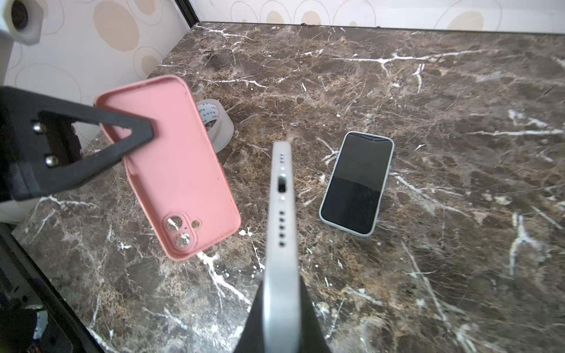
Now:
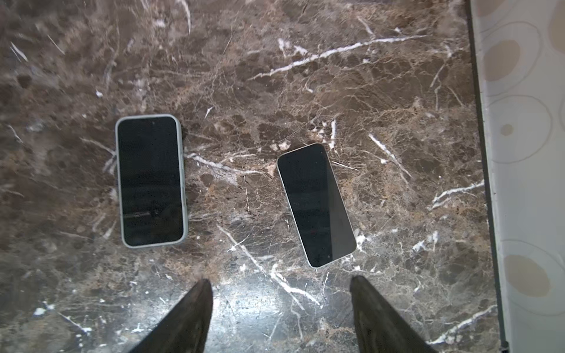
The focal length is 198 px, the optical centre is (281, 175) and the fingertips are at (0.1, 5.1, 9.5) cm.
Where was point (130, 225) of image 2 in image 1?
[328, 204]
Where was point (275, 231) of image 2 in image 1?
[473, 284]
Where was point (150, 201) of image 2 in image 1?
[350, 193]
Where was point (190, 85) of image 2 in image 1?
[408, 125]
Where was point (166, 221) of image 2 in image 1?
[358, 213]
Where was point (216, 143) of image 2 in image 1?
[420, 172]
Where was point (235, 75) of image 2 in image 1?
[453, 127]
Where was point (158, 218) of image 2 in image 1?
[352, 209]
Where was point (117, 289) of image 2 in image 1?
[297, 248]
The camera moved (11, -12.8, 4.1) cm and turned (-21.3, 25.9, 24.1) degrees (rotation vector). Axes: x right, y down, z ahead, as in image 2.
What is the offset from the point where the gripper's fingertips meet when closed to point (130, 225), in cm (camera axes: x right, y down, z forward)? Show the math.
Match in image 1: (328, 204)
Lens distortion: small
Corrected for the turn = (328, 204) rotated by (21.3, -25.9, -24.1) degrees = (230, 127)
Disparity in x = 230 − 130 = 100 px
Pixels from centre = 230 − 281 = -51 px
Depth = (focal length × move right − pixels from centre × move ahead) ÷ disparity = (198 × 11 − (-51) × 4.1) ÷ 100 = (2178 − (-209.1)) ÷ 100 = 2387.1 ÷ 100 = 23.9 cm
Right of the camera ≈ -18.3 cm
Down from the camera ≈ 5.6 cm
Offset = (right, down, depth) − fingertips = (-18.3, 5.6, 23.9) − (0.1, 5.1, 9.5) = (-18.4, 0.5, 14.4) cm
Between the fingers? no
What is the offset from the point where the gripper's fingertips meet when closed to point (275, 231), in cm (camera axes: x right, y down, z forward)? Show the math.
Match in image 1: (473, 284)
Lens distortion: small
Corrected for the turn = (473, 284) rotated by (21.3, -25.9, -24.1) degrees = (348, 142)
Disparity in y = 142 − 231 = -89 px
Pixels from centre = 142 − 175 = -33 px
Depth = (focal length × move down − pixels from centre × move ahead) ÷ disparity = (198 × (-12.8) − (-33) × 4.1) ÷ (-89) = (-2534.4 − (-135.3)) ÷ (-89) = -2399.1 ÷ (-89) = 27.0 cm
Right of the camera ≈ -0.8 cm
Down from the camera ≈ 7.1 cm
Offset = (right, down, depth) − fingertips = (-0.8, 7.1, 27.0) − (0.1, 5.1, 9.5) = (-0.9, 2.0, 17.5) cm
Between the fingers? no
